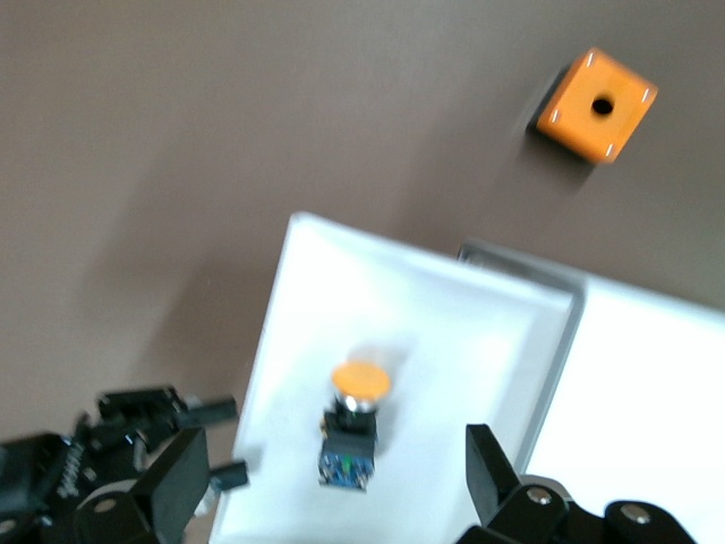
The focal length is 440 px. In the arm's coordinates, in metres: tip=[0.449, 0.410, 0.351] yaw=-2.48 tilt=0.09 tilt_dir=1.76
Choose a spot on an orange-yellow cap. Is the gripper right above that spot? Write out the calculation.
Orange-yellow cap: at (360, 380)
Going straight down, the gripper lands at: (355, 320)
Error right in the image ≈ 0.003 m
Error up in the image ≈ -0.039 m
Image right, in the arm's axes = (cos(yaw), sin(yaw)) = (cos(-2.48), sin(-2.48)) = (-0.789, -0.614)
Image up, in the arm's axes = (-sin(yaw), cos(yaw)) = (0.614, -0.789)
Move = error right × image right + error up × image up = 0.003 × (-0.789, -0.614) + (-0.039) × (0.614, -0.789) = (-0.026, 0.029) m
Goal = tip + move = (0.449, 0.410) + (-0.026, 0.029) = (0.423, 0.439) m
Length of the move = √((-0.026)² + 0.029²) = 0.039 m
Lined up (within 0.02 m)? 0.039 ≥ 0.02, so no
